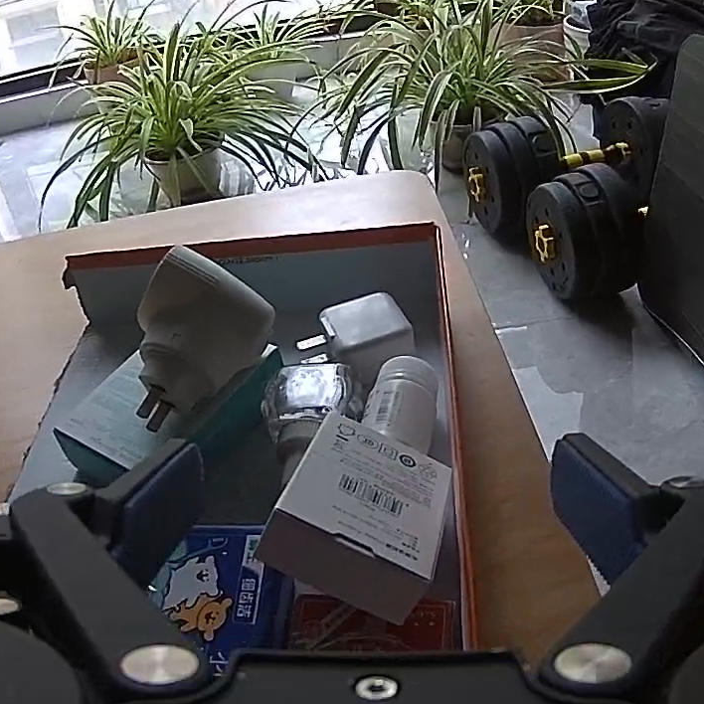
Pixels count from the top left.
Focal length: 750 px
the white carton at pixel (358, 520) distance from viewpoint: 23.7 centimeters.
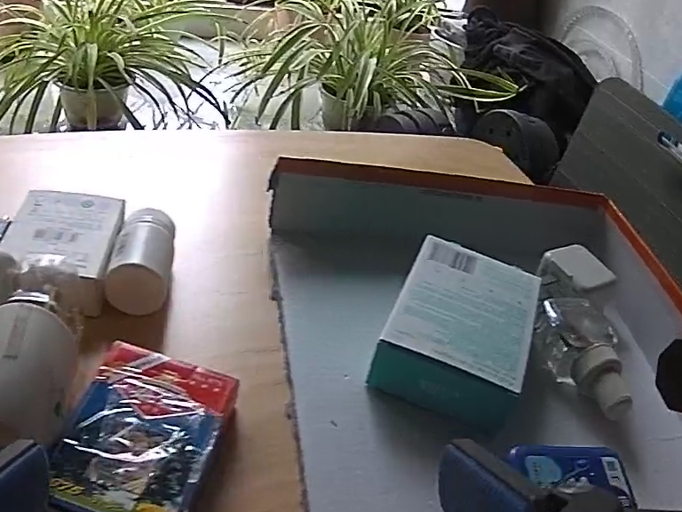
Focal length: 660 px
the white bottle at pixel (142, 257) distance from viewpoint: 31.6 centimeters.
